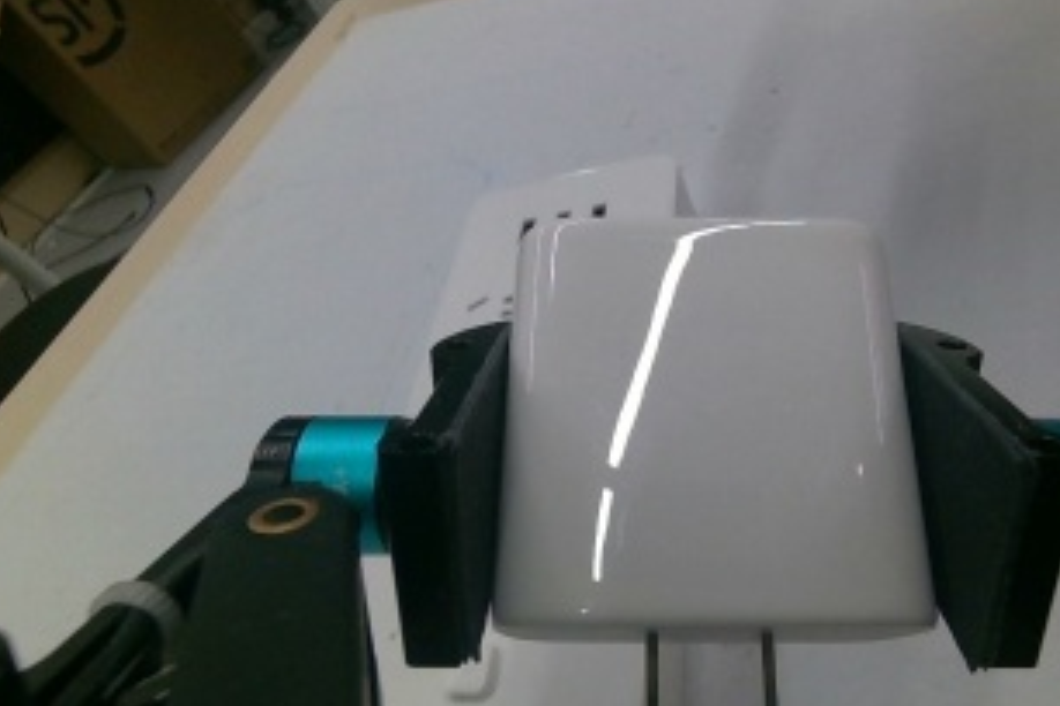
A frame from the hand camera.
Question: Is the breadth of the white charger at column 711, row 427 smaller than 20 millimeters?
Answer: no

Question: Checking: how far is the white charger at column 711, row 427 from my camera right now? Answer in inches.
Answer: approximately 3.4 inches

